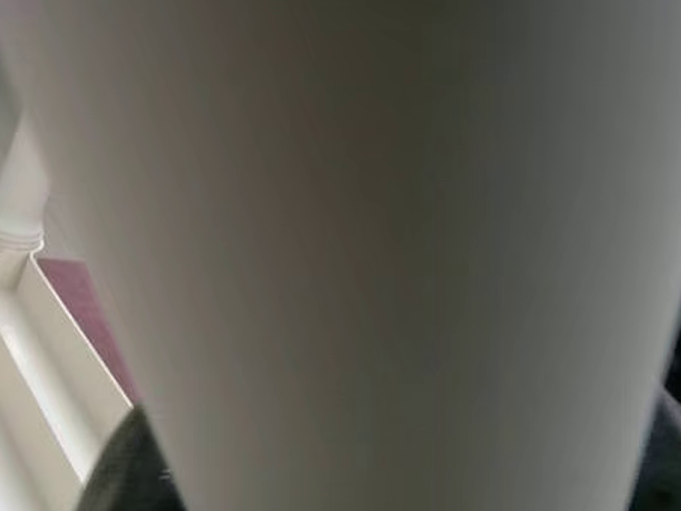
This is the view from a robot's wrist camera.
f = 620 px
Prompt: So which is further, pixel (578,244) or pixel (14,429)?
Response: Pixel (14,429).

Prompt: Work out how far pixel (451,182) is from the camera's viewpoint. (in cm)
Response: About 4.2 centimetres.

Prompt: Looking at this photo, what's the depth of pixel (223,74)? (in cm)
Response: About 4.2 centimetres.

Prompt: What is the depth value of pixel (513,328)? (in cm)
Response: About 4.7 centimetres.

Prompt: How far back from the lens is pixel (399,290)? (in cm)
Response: About 4.6 centimetres.

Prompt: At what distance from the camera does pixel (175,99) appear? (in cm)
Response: About 4.4 centimetres.

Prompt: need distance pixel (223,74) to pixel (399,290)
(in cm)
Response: About 2.0 centimetres.

